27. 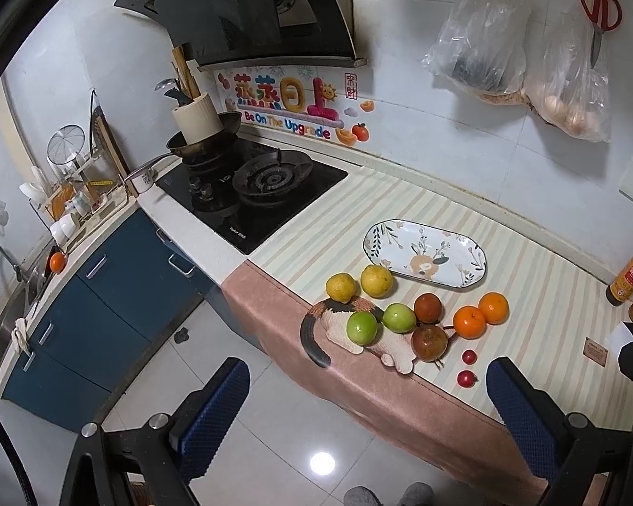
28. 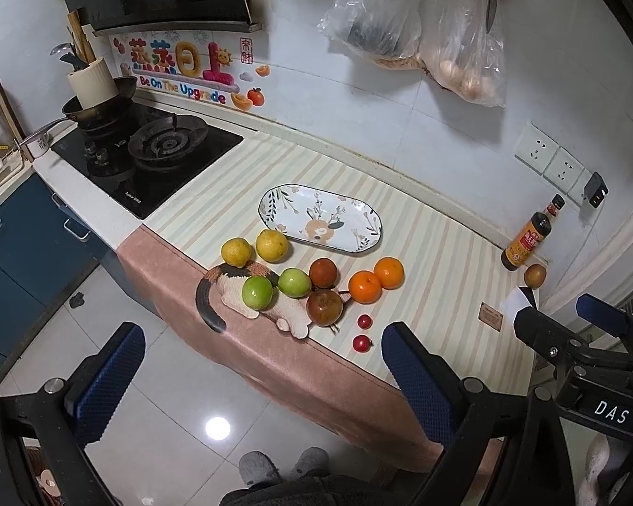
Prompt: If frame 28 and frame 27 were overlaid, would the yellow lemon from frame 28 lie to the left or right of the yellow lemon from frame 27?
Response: Left.

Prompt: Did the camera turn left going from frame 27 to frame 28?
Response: No.

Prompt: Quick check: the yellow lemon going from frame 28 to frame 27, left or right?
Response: Right.

